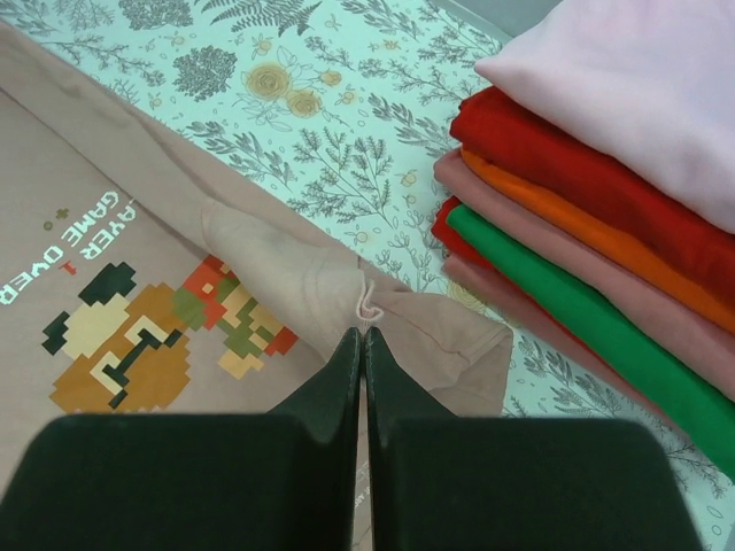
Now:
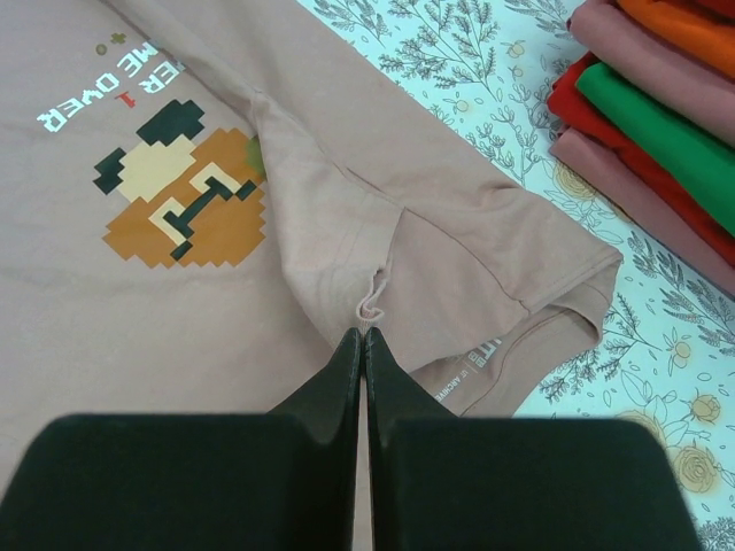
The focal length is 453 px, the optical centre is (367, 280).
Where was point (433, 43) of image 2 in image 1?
[334, 182]
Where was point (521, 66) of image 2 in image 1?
[414, 193]
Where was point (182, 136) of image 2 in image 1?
[117, 294]
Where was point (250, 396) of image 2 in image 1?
hidden
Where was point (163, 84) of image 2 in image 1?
[101, 249]
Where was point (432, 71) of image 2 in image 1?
[334, 208]
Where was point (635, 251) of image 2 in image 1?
[526, 354]
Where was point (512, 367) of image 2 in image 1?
hidden
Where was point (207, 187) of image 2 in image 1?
[139, 339]
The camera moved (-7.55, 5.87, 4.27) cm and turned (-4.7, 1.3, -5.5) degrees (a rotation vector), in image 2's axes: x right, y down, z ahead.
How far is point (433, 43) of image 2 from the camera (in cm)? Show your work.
Same point in image 1: (334, 182)
Lens distortion: small
Without the rotation = (334, 182) rotated by (4.7, -1.3, 5.5) degrees = (334, 139)
Parallax in x = 334 - 433 = -99 px
Pixels from centre = 334 - 367 = -33 px
Depth = (focal length · move right - pixels from centre · move ahead) / parallax = (453 · (-7.55) - (-33) · 4.27) / (-99) = (-3420.15 - (-140.91)) / (-99) = -3279.24 / (-99) = 33.1 cm
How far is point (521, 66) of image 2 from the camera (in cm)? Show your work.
Same point in image 1: (414, 193)
Lens distortion: small
Without the rotation = (414, 193) rotated by (4.7, -1.3, 5.5) degrees = (414, 159)
Parallax in x = 414 - 521 = -107 px
Pixels from centre = 414 - 367 = 47 px
Depth = (focal length · move right - pixels from centre · move ahead) / parallax = (453 · (-7.55) - 47 · 4.27) / (-107) = (-3420.15 - 200.69) / (-107) = -3620.84 / (-107) = 33.8 cm
